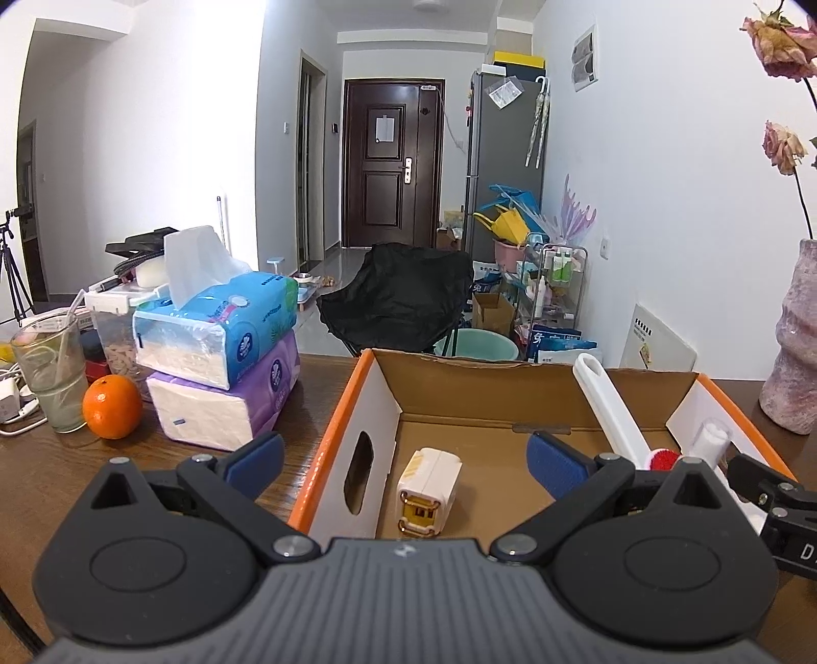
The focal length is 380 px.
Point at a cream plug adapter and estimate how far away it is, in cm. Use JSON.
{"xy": [429, 483], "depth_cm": 22.4}
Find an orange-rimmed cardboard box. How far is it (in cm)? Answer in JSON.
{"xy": [384, 404], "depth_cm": 31.2}
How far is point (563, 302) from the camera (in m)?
1.839
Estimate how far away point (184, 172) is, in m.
2.221
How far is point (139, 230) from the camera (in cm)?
241.8
